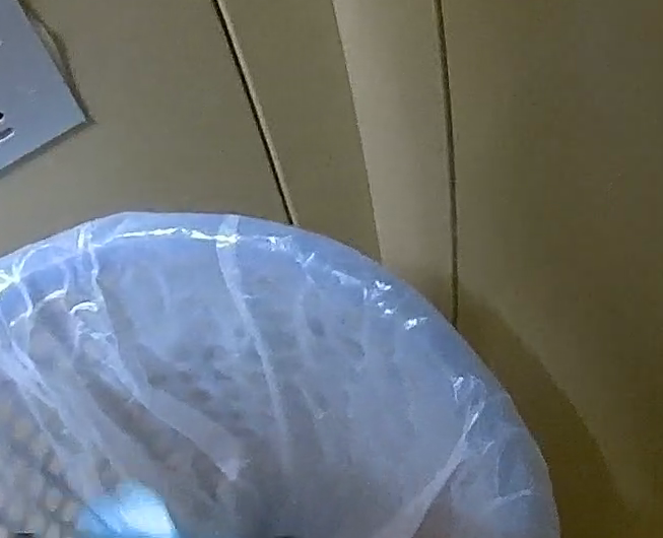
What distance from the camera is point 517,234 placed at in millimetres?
238

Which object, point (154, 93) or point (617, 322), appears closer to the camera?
point (617, 322)

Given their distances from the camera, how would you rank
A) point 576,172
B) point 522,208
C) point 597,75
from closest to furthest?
point 597,75 → point 576,172 → point 522,208

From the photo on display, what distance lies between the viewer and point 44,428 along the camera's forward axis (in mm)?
283

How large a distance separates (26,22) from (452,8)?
0.133 m

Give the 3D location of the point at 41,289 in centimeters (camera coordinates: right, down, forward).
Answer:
(-10.2, 0.6, 25.4)

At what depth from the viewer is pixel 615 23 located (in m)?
0.139

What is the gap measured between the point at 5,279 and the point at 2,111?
61 mm

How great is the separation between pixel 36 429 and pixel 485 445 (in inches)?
7.31

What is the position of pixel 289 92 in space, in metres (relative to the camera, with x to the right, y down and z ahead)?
(-0.015, -0.072, 0.307)

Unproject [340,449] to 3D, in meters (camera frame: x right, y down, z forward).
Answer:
(0.004, 0.062, 0.259)

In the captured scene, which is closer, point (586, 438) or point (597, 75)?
point (597, 75)

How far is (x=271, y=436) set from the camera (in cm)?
29.1

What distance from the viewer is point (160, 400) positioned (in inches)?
11.56

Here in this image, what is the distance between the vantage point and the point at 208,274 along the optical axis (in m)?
0.251

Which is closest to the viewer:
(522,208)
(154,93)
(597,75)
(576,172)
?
(597,75)

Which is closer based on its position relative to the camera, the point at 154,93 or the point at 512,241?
the point at 512,241

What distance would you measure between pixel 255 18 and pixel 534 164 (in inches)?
4.91

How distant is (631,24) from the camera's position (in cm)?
13.4

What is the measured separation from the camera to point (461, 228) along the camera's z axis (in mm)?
280

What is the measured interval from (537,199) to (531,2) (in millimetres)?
65

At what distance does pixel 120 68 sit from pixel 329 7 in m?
0.086

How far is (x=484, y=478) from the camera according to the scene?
0.595 feet
